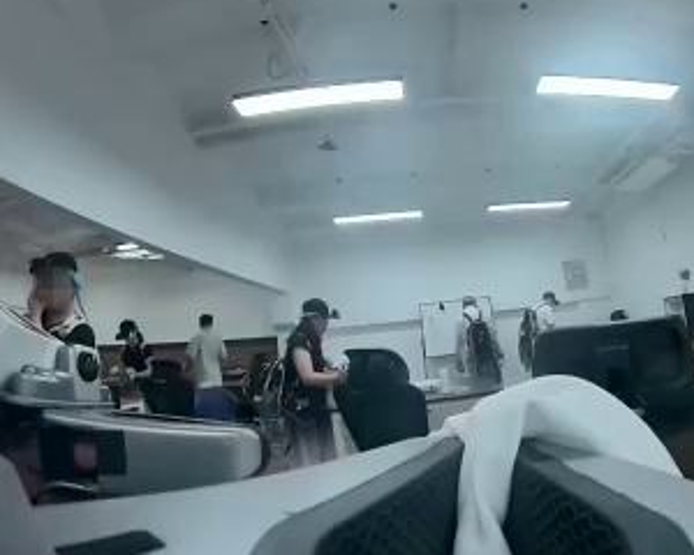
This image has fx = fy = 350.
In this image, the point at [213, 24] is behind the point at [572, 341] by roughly 7.2 ft.
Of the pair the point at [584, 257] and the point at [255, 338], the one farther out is the point at [255, 338].
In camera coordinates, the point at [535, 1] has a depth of 7.4 ft.
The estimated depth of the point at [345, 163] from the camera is 16.4 ft.
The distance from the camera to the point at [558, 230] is 17.9 ft.
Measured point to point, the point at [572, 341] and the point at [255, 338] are 21.1 ft apart.
